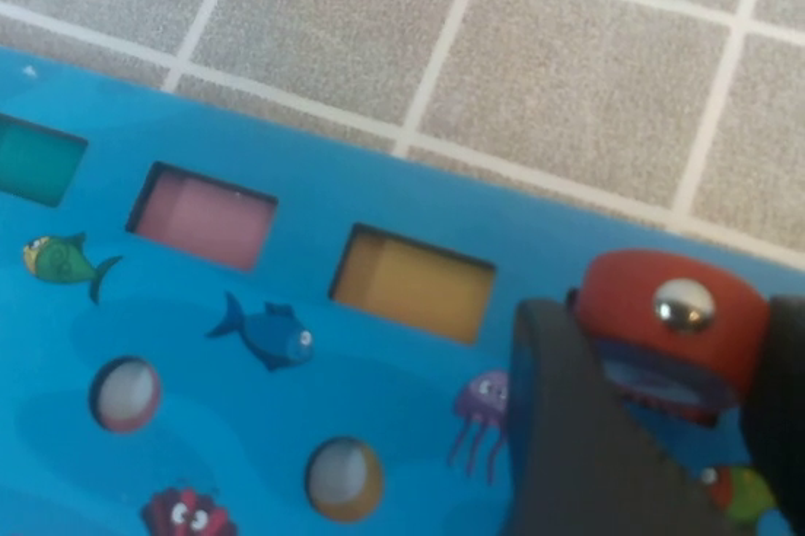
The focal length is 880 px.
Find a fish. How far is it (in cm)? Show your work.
Position in the image: (271, 332)
Edge pixels: (226, 313), (311, 353)
Span in the image = √((311 - 226)² + (353 - 313)²) = 94 px
Actual span ≈ 1.6 cm
Distance from the camera = focal length × actual span / span in the image = 880 × 1.6 / 94 = 15.0 cm
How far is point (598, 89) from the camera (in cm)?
15.8
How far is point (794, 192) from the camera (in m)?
0.150
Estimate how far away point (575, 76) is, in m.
0.160
